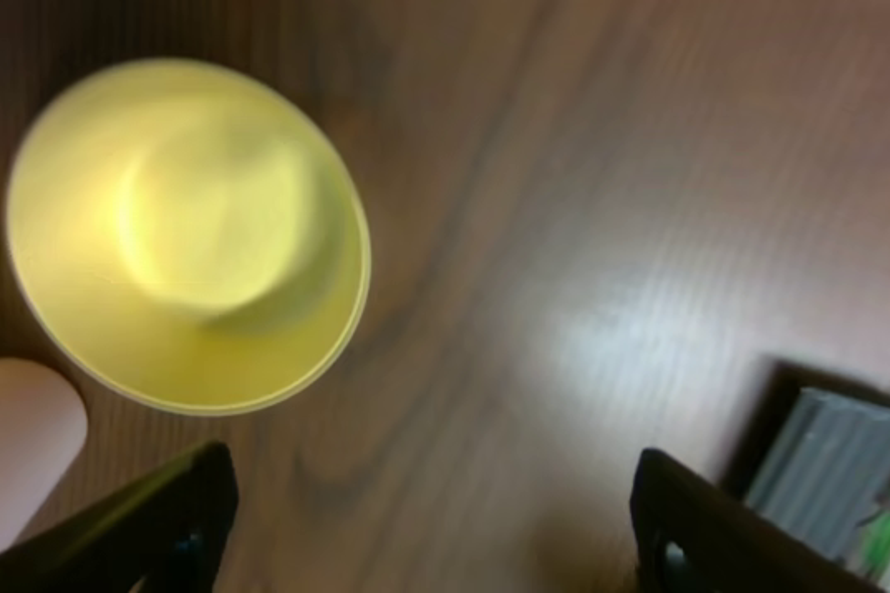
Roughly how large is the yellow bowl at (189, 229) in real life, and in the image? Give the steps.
Actual size ≈ 12.2 cm
Opposite edges: (46, 113), (331, 362)
Size in pixels = sqrt((331 - 46)^2 + (362 - 113)^2) = 378 px
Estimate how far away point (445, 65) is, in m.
0.203
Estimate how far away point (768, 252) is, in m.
0.227
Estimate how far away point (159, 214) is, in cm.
21.4
